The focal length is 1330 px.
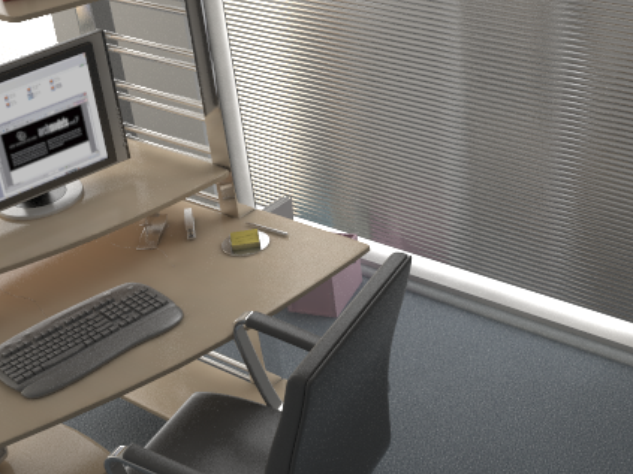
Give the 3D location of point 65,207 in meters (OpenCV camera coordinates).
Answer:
(-0.67, -0.08, 3.54)

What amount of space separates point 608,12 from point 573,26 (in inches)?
5.0

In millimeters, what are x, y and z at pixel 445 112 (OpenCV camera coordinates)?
(415, -399, 4302)

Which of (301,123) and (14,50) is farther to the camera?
(14,50)

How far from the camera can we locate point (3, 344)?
3251 mm

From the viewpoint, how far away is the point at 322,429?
2694mm

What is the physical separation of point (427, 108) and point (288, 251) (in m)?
1.04

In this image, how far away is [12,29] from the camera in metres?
5.72

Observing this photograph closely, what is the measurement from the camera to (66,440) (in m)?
3.66

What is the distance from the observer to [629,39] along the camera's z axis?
147 inches

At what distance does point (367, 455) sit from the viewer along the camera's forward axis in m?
3.00

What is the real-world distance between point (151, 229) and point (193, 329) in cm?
54

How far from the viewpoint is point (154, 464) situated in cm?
274

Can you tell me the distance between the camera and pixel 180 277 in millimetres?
3474

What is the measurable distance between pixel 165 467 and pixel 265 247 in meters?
0.95

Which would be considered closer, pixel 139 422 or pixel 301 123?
pixel 139 422

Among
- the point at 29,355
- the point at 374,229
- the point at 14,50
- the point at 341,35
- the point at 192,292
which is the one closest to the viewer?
the point at 29,355

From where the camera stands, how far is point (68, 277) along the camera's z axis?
3.54m

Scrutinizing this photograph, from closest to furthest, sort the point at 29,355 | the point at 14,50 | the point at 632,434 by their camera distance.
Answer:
the point at 29,355
the point at 632,434
the point at 14,50

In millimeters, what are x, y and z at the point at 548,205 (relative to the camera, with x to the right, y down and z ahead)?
(729, -98, 4186)

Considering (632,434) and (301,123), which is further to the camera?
(301,123)

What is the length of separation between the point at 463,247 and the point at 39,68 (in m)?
1.72

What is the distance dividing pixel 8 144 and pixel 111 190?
326mm
